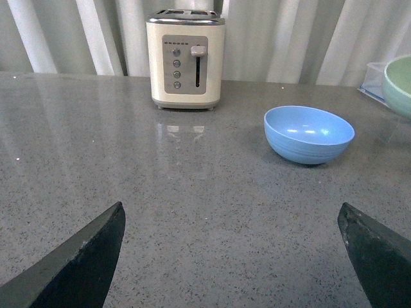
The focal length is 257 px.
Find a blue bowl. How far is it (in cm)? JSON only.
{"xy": [309, 134], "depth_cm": 46.4}
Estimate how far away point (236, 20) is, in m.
0.67
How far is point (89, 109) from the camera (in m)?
0.55
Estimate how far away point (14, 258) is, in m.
0.24
